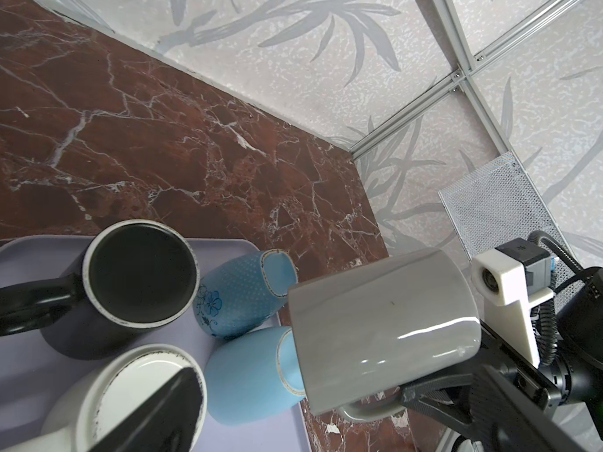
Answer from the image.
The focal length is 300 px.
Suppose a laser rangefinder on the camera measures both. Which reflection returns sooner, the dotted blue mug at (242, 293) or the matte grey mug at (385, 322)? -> the matte grey mug
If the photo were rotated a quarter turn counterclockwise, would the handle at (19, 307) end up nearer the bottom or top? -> bottom
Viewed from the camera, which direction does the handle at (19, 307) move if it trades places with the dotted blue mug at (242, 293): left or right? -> right
